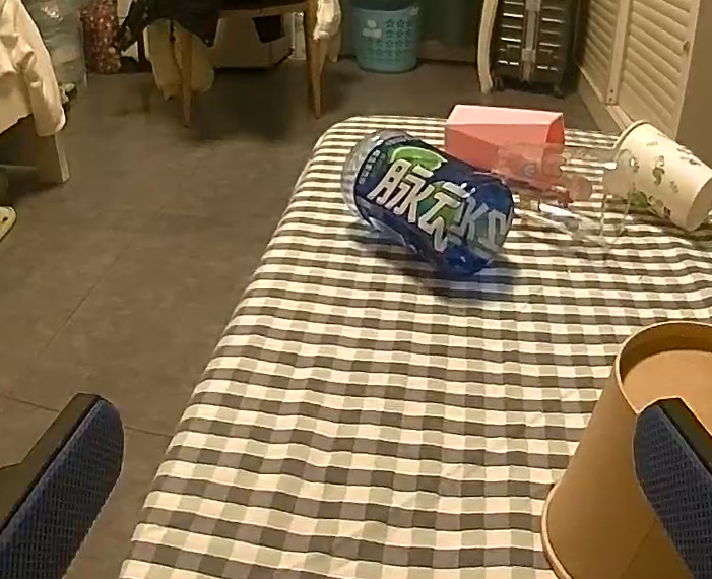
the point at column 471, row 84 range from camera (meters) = 2.47
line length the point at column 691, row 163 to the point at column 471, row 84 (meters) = 2.18
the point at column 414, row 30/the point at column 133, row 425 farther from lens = point at column 414, row 30
